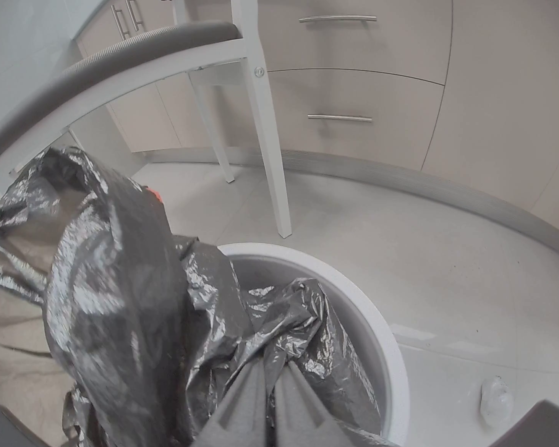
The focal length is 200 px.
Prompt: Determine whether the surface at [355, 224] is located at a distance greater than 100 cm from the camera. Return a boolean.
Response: False

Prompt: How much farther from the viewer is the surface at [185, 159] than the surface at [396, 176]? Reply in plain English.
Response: Approximately 30.4 cm.

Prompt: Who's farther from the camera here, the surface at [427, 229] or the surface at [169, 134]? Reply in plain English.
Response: The surface at [169, 134] sits farther back.

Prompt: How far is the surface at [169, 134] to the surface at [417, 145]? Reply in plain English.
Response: ~82.8 cm

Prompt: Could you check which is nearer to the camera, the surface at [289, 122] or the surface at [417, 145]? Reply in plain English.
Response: Going with the surface at [417, 145].

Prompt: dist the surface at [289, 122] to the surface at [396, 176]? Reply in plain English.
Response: I get 34.8 cm.

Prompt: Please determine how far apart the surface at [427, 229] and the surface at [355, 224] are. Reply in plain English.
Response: Approximately 20.5 cm.

